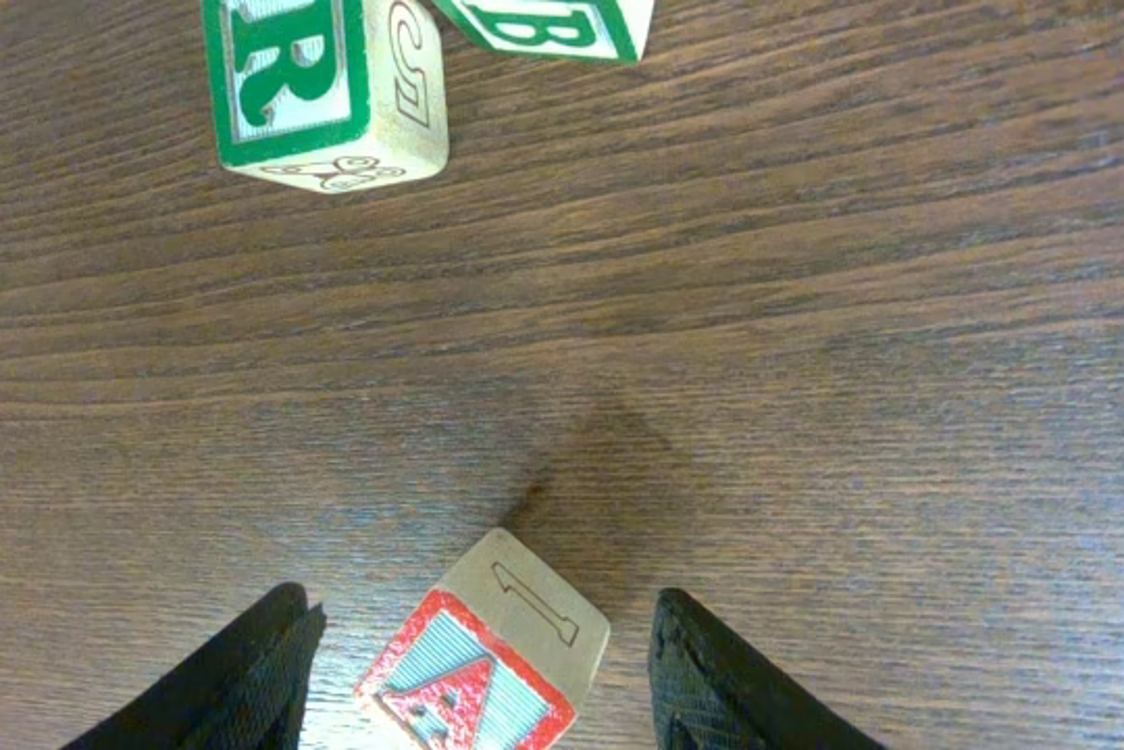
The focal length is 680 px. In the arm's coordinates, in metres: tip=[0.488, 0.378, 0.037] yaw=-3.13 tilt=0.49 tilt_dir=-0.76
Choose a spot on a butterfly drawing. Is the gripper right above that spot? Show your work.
Butterfly drawing: pixel (346, 173)
Going straight down, the gripper lands at: (551, 532)
Offset right in the image ≈ -0.036 m
Offset up in the image ≈ 0.068 m
Image right, in the arm's axes = (cos(yaw), sin(yaw)) = (cos(-3.13), sin(-3.13)) = (-1.000, -0.012)
Image up, in the arm's axes = (-sin(yaw), cos(yaw)) = (0.012, -1.000)
Move = offset right × image right + offset up × image up = -0.036 × (-1.000, -0.012) + 0.068 × (0.012, -1.000) = (0.037, -0.068) m
New position = tip + move = (0.488, 0.378) + (0.037, -0.068) = (0.525, 0.310) m
Length of the move = √(0.037² + (-0.068)²) = 0.077 m
Lined up (within 0.02 m)? 0.077 ≥ 0.02, so no
